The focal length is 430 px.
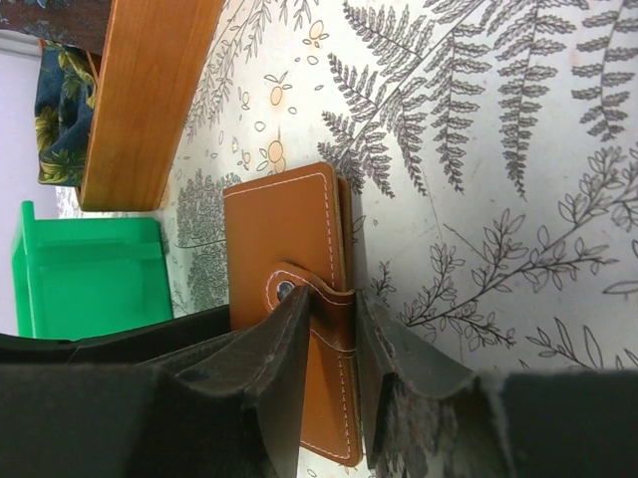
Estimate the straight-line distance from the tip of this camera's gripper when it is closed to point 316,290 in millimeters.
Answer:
6

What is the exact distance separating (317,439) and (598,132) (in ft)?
0.433

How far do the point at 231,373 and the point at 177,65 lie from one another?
207 millimetres

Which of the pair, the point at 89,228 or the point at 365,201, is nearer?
the point at 365,201

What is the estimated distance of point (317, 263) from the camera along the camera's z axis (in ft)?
0.494

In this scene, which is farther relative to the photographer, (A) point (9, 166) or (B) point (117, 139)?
(A) point (9, 166)

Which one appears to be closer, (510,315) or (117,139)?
(510,315)

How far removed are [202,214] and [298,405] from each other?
0.519 ft

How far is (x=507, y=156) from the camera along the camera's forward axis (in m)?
0.110

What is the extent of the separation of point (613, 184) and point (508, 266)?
31 millimetres

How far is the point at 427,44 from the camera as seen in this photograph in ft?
0.417

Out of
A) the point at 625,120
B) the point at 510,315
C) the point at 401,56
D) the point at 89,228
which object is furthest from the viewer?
the point at 89,228

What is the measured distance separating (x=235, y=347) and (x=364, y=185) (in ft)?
0.260

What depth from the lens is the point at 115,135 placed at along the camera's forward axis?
0.249m

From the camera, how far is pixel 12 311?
0.600m

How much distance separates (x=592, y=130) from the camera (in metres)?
0.094

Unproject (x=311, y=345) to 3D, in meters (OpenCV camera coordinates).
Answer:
(-0.003, 0.038, 0.154)

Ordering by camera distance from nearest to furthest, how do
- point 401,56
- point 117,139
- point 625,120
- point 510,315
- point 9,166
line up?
1. point 625,120
2. point 510,315
3. point 401,56
4. point 117,139
5. point 9,166

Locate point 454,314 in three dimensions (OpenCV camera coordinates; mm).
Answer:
(39, 22, 124)

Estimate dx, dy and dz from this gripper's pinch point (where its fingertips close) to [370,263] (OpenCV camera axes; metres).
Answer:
(0.013, -0.012, 0.001)

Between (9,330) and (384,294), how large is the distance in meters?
0.640

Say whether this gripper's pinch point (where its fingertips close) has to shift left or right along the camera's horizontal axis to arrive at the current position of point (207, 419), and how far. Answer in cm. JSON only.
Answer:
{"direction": "left", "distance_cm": 1.7}

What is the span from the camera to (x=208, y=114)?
24.0cm

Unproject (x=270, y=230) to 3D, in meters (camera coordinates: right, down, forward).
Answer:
(-0.019, -0.003, 0.170)

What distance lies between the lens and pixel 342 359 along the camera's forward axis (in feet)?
0.473

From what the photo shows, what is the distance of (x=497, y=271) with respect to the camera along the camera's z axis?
113 millimetres

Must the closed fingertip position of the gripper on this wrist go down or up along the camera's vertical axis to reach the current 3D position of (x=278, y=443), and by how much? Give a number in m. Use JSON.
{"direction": "down", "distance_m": 0.019}
